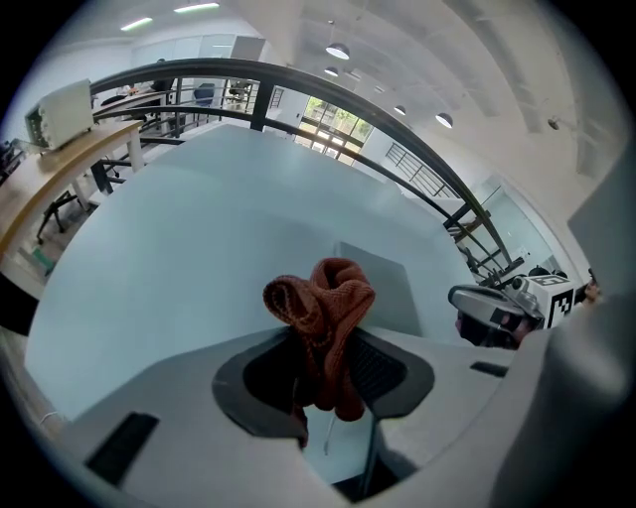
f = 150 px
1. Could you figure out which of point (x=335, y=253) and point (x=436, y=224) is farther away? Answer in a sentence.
Point (x=436, y=224), it's more distant.
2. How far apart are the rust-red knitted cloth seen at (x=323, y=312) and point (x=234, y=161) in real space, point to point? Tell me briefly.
~370 millimetres
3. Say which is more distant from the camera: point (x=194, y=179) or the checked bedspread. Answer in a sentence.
I don't see a checked bedspread.
